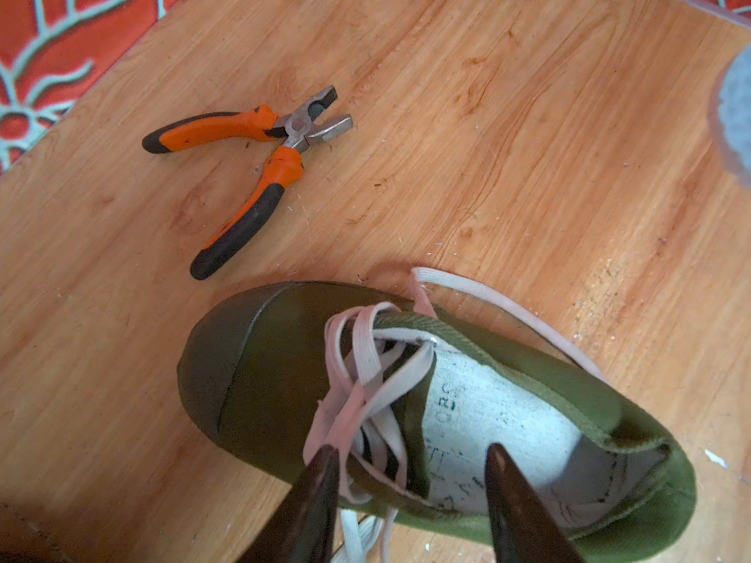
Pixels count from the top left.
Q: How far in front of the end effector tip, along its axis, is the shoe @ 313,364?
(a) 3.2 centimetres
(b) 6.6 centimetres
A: b
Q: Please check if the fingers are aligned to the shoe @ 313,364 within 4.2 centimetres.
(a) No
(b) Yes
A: a
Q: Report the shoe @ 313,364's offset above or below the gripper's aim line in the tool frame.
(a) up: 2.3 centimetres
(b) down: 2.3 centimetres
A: b
